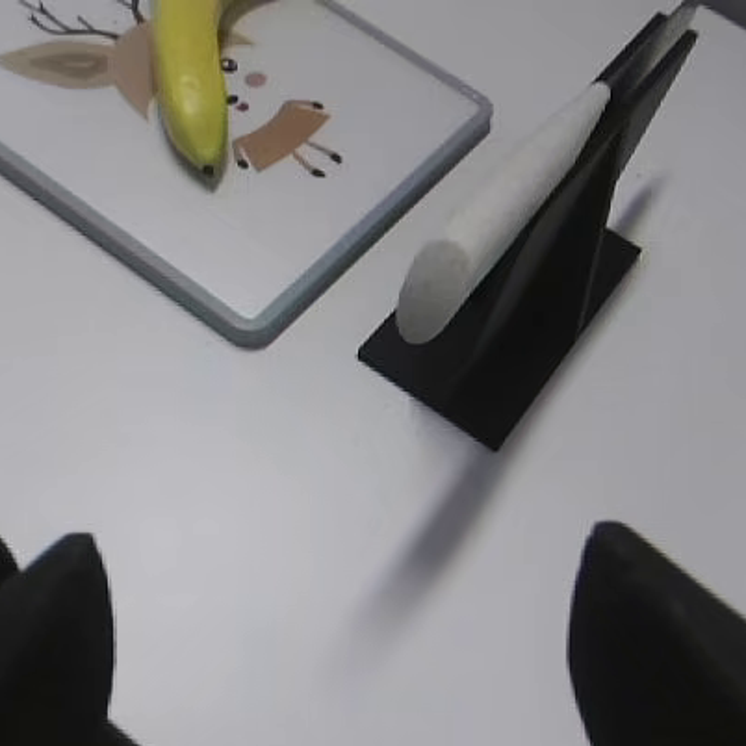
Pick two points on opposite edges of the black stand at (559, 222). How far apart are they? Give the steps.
True span ≈ 19.0 cm
Edges: (426, 403), (695, 39)
Span in the image = √((695 − 426)² + (403 − 39)²) = 453 px
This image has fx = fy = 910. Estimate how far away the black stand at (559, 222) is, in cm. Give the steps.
Depth = focal length × true span ÷ span in the image = 910 × 19.0 ÷ 453 = 38.2 cm
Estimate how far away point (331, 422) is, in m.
0.397
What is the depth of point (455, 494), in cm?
38.9
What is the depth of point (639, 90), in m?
0.355
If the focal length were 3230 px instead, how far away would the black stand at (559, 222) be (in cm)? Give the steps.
Depth = focal length × true span ÷ span in the image = 3230 × 19.0 ÷ 453 = 135.5 cm
